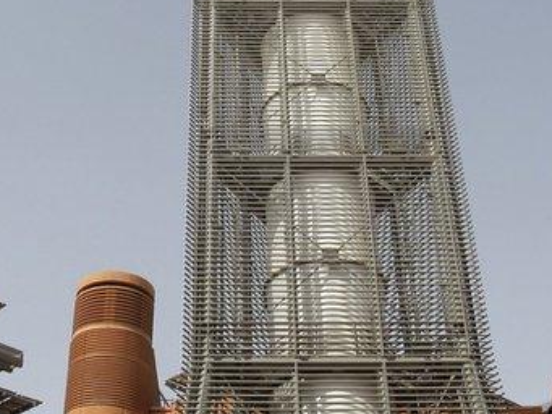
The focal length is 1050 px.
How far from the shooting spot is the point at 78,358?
1083 inches

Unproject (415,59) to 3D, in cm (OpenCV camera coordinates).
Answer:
(392, -420, 2980)

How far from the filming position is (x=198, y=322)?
81.9ft

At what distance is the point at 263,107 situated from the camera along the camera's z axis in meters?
29.2

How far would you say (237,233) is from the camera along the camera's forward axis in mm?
26728

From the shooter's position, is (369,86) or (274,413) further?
(369,86)

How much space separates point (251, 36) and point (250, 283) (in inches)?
324

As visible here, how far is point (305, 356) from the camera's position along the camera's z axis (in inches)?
978

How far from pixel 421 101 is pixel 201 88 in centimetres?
608

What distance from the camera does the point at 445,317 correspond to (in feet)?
84.6

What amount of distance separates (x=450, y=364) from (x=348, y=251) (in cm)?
378

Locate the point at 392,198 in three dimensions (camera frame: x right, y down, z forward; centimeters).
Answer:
(304, -25, 2777)

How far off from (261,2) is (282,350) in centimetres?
1107

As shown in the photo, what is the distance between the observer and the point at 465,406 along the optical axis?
24343mm

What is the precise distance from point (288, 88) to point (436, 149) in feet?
14.6

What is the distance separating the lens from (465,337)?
25334 millimetres

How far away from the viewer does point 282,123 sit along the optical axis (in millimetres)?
28381

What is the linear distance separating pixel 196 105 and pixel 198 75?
1143 millimetres

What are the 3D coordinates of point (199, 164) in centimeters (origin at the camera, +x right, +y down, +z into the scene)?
(-201, -113, 2757)
